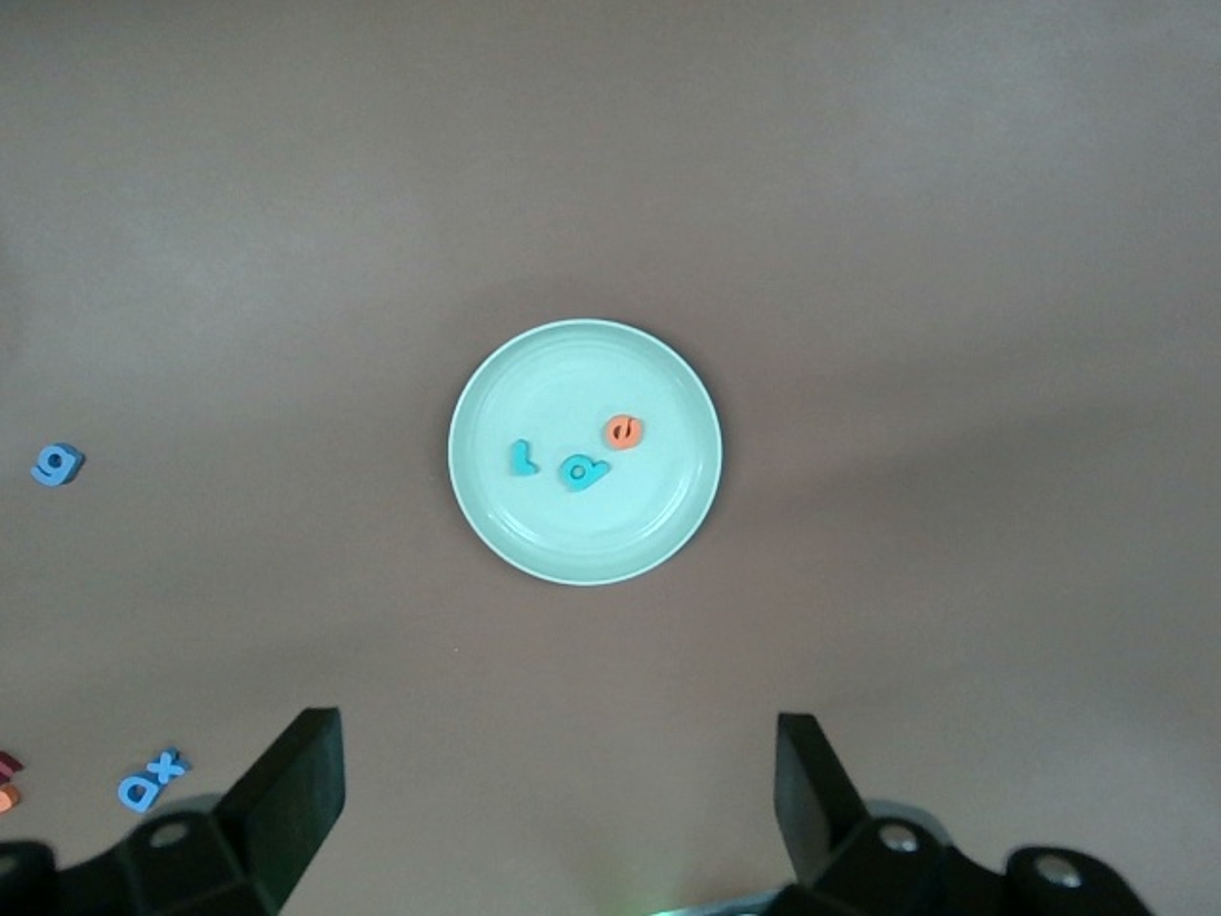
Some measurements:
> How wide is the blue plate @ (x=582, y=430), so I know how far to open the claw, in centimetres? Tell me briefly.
The real width of the blue plate @ (x=582, y=430) is roughly 19.8 centimetres.
